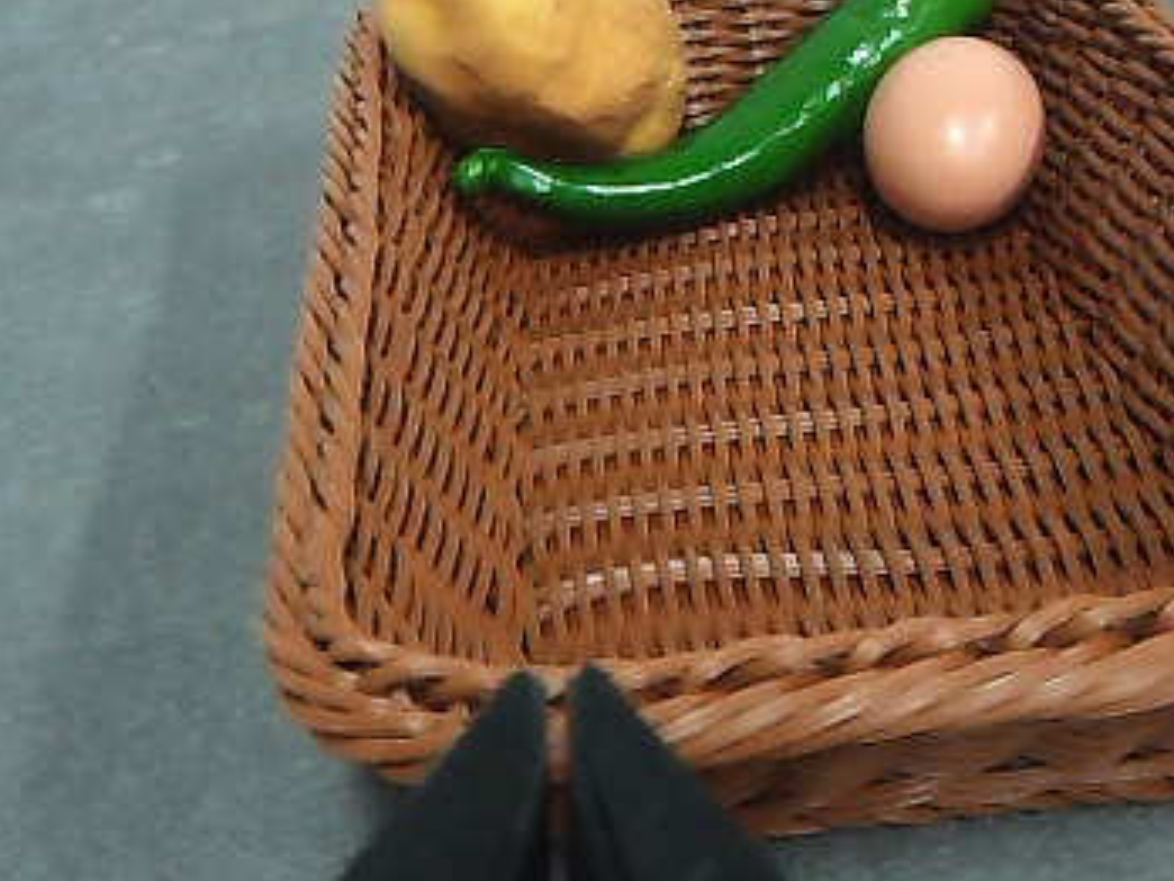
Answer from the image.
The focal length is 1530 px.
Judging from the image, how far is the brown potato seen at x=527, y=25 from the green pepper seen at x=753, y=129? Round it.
7 cm
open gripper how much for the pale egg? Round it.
4 cm
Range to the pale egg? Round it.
36 cm
